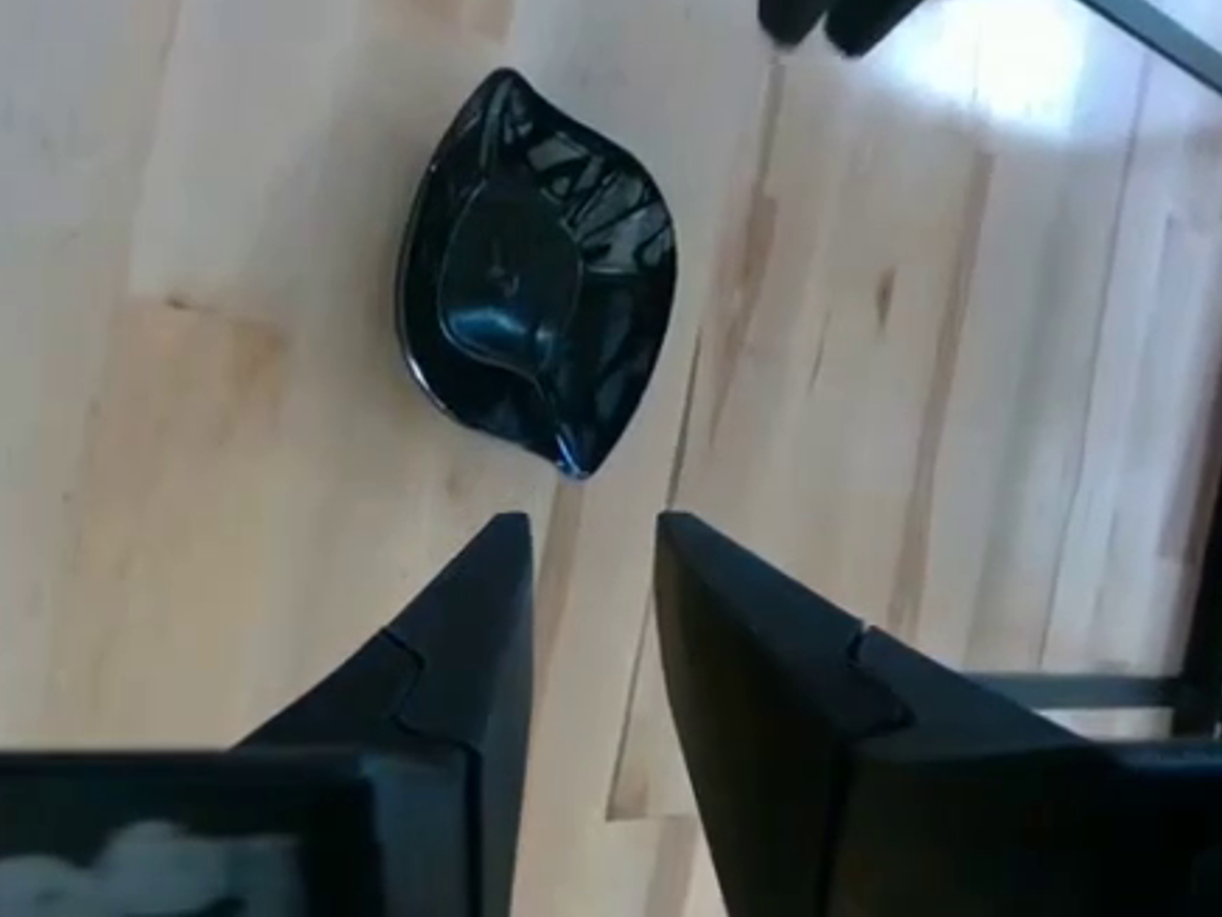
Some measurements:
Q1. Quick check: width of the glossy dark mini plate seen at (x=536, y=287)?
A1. ~8.1 cm.

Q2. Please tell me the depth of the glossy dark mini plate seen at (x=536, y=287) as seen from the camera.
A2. ~25.0 cm.

